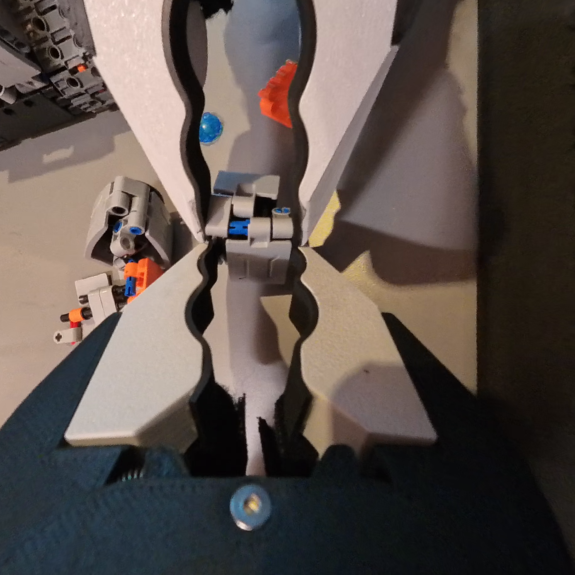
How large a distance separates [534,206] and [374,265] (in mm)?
58

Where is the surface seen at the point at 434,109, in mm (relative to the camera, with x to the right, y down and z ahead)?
(63, -80, 153)

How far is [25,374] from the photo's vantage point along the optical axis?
19.5 cm

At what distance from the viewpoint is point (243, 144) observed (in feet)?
0.568

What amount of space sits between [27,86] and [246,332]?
0.172 meters

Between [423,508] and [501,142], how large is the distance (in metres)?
0.135

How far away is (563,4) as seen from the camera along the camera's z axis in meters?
0.127

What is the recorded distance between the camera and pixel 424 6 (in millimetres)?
157

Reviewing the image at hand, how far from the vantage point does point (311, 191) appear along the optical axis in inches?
4.00

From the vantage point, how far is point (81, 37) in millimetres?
73

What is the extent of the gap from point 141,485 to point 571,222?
0.482ft

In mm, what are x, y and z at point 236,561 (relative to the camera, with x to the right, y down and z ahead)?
(-7, 36, 45)

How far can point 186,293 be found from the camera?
96mm

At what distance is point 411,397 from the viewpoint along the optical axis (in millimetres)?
73

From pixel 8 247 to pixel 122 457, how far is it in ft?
0.742

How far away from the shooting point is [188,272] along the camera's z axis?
0.345 feet

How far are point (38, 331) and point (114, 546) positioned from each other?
202mm

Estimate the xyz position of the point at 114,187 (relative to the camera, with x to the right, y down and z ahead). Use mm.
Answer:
(-77, -44, 136)
